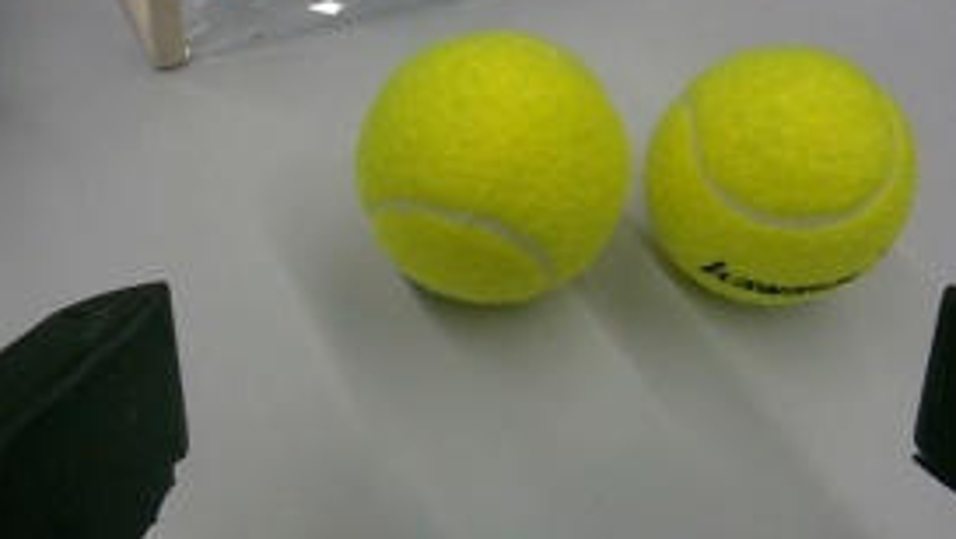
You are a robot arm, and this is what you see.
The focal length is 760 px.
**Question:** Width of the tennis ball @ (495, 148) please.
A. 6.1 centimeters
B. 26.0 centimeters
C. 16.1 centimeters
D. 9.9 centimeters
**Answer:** A. 6.1 centimeters

